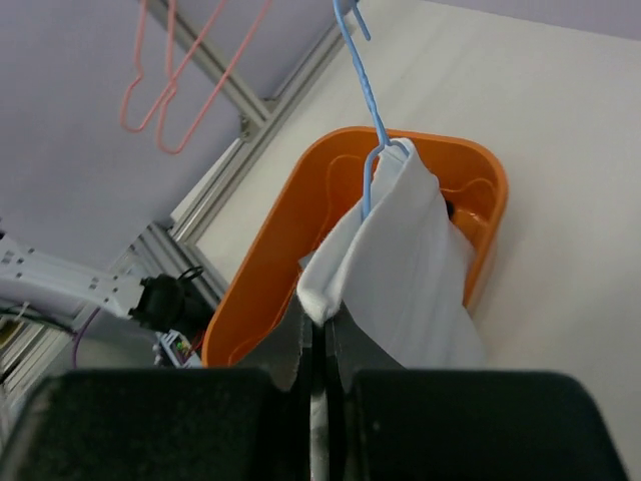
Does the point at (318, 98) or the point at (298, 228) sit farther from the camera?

the point at (318, 98)

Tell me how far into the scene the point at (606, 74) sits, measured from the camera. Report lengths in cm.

58.3 cm

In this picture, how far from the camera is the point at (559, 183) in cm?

54.7 cm

